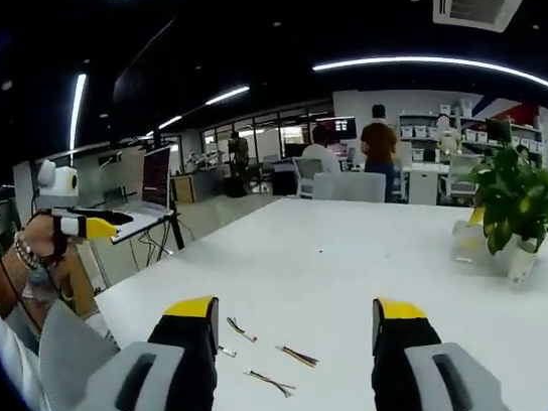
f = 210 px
**Order the point at (151,198) and the point at (417,58) by distance to the camera: which is closest?
(A) the point at (417,58)
(B) the point at (151,198)**
(B) the point at (151,198)

**Which sits further from the lens, the point at (394,117) or the point at (458,282)?
(A) the point at (394,117)
(B) the point at (458,282)**
(A) the point at (394,117)

**How far is the point at (417,58) from the point at (351,61)?
(A) 190 cm
(B) 80 cm
(C) 124 cm**
(C) 124 cm

**Of the point at (351,61) and the point at (333,313), which one is farther from the camera?
(A) the point at (351,61)
(B) the point at (333,313)**
(A) the point at (351,61)

**Let me know the depth of the point at (237,171).
(A) 193 cm
(B) 118 cm
(C) 516 cm
(D) 315 cm**
(C) 516 cm

**Quick check: how far is the point at (237,171) from the point at (151,198)?
(A) 277 cm
(B) 1134 cm
(C) 709 cm
(D) 443 cm**
(D) 443 cm

